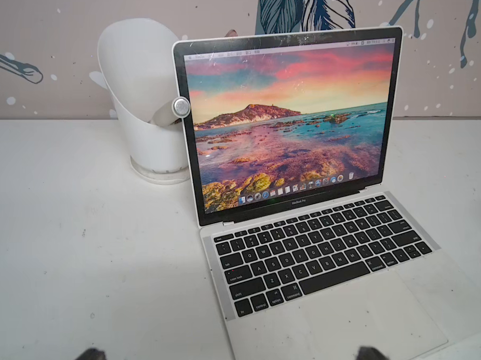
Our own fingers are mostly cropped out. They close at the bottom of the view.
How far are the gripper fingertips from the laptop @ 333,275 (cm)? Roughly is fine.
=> 26 centimetres
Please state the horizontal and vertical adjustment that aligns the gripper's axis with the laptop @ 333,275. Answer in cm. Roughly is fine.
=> right by 12 centimetres, down by 13 centimetres
